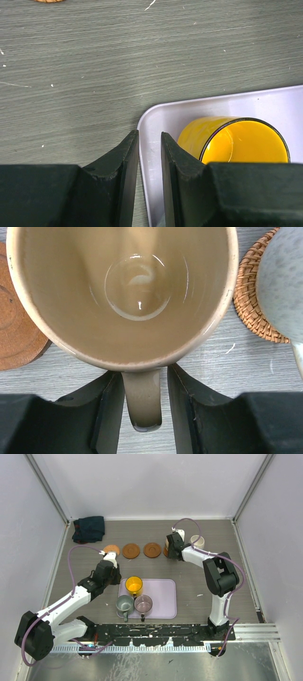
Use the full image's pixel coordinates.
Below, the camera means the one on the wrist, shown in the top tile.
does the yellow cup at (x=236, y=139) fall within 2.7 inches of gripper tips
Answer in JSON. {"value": false}
